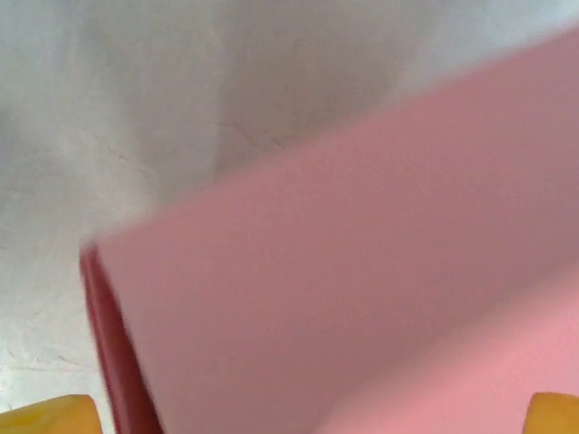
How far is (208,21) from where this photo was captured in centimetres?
11.8

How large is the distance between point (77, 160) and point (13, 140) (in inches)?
0.54

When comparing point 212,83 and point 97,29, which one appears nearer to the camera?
point 97,29

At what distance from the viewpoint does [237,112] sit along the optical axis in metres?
0.13

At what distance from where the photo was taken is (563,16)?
217 millimetres

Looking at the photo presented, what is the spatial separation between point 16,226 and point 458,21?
0.523ft

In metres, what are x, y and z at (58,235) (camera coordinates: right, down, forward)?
(-0.056, 0.005, 0.117)

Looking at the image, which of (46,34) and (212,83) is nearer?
(46,34)

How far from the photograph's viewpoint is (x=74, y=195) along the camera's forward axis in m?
0.12

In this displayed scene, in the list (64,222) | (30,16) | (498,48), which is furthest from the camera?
(498,48)

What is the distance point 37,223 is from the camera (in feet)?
0.37

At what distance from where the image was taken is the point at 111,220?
12.4 centimetres

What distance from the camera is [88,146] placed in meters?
0.11

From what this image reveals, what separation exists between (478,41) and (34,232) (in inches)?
6.68

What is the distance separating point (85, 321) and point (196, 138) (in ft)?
0.19

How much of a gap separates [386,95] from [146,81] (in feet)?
0.28

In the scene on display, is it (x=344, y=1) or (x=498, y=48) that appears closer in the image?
(x=344, y=1)

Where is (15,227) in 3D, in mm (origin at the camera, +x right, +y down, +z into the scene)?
(-63, 2, 110)

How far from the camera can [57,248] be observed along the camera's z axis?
0.387 ft

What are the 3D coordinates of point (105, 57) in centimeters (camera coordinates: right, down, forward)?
(-4.1, -3.5, 10.8)

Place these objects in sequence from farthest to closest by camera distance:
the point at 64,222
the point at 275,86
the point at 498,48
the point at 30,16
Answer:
1. the point at 498,48
2. the point at 275,86
3. the point at 64,222
4. the point at 30,16

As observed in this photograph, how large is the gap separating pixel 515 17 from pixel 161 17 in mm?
154

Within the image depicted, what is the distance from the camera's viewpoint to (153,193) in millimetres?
128
